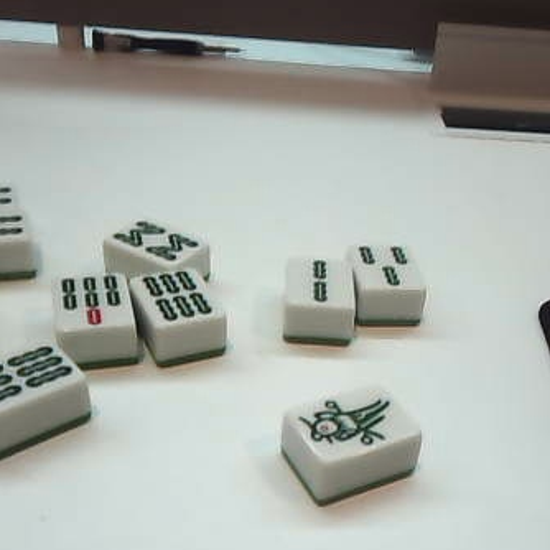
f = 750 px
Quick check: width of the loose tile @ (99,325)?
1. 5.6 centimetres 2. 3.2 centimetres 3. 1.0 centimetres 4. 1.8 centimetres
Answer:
2. 3.2 centimetres
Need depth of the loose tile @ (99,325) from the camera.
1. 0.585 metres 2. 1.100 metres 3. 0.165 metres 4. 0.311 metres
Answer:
4. 0.311 metres
